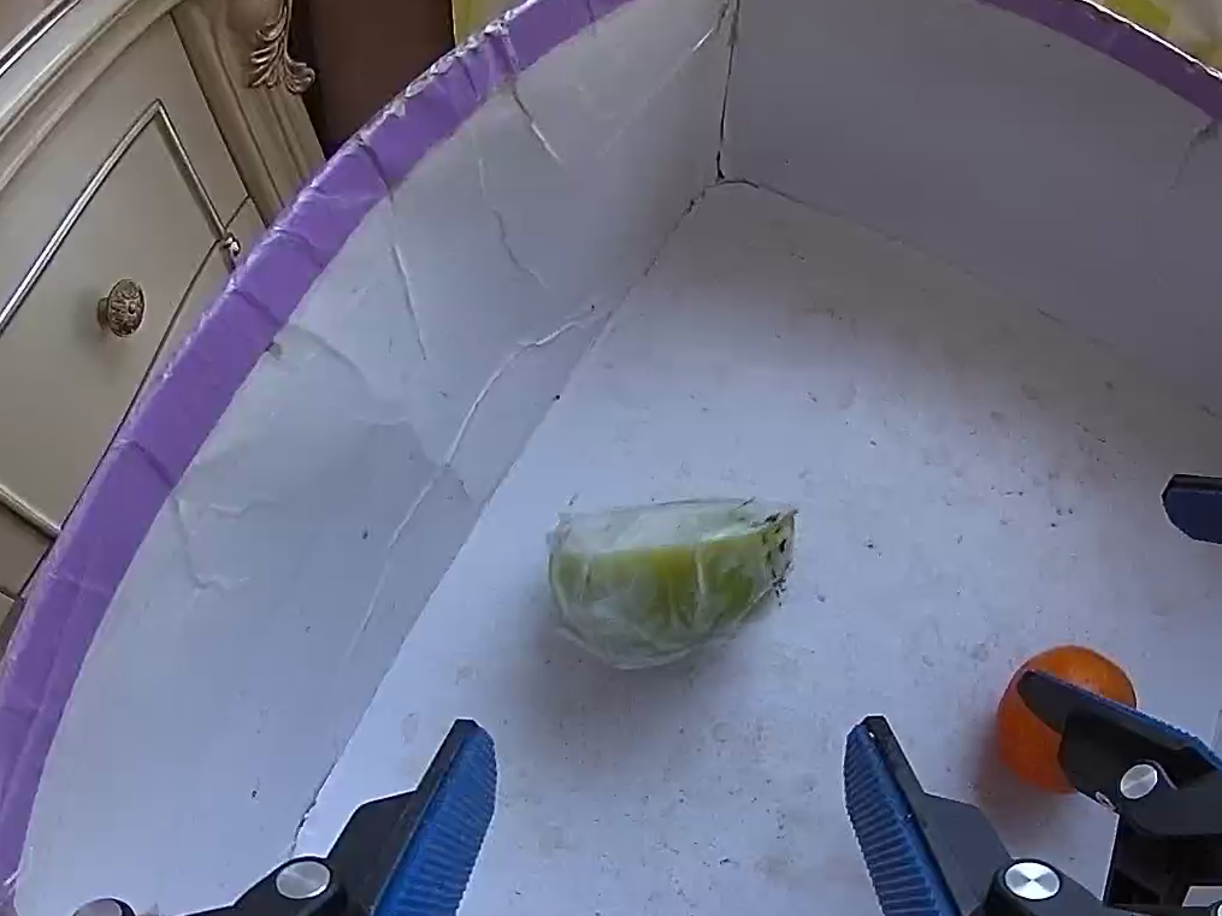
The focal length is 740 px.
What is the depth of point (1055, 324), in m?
0.242
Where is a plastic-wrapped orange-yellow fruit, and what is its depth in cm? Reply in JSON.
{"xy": [1028, 745], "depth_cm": 17.2}
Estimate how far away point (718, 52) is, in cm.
19.5
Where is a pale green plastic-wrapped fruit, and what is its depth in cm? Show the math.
Pixel: (647, 583)
Opposite edges: (553, 594), (786, 571)
Apparent size = √((786 - 553)² + (594 - 571)²) = 234 px
True size ≈ 5.2 cm
Depth = focal length · true size / apparent size = 740 · 5.2 / 234 = 16.4 cm
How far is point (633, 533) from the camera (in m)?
0.156
